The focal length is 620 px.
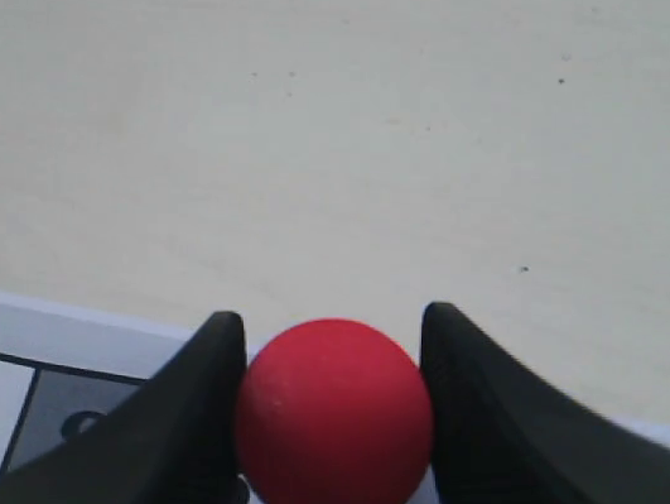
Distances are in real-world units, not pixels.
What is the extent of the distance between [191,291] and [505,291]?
0.342ft

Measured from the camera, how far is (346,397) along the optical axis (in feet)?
0.33

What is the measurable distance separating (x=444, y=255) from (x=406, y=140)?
0.150 feet

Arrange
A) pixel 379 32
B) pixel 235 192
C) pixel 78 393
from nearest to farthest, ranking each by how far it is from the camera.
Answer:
pixel 78 393 → pixel 235 192 → pixel 379 32

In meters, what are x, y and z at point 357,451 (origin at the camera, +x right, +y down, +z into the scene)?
(0.003, 0.031, 0.100)

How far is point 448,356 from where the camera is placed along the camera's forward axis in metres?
0.10

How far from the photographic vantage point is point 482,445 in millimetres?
85

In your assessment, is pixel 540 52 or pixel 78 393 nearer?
pixel 78 393

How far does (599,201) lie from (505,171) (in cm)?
3.2

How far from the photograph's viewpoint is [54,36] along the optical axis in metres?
0.26

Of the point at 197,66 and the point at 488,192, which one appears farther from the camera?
the point at 197,66

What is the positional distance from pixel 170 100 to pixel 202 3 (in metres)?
0.05

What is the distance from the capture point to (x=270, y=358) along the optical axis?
0.11 m

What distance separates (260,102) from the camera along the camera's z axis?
9.30 inches

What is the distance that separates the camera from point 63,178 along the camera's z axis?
23.1cm

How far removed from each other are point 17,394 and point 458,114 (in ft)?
0.59

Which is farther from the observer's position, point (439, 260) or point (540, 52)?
point (540, 52)

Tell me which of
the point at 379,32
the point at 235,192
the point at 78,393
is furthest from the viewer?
the point at 379,32

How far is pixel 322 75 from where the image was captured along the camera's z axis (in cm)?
23.9

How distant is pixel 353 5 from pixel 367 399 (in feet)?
0.63

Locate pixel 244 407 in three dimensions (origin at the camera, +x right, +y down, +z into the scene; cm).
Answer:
(-1.5, 2.6, 10.5)

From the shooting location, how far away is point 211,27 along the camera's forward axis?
25.0cm

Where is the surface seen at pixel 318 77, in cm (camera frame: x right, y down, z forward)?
(-0.6, -6.8, 23.8)
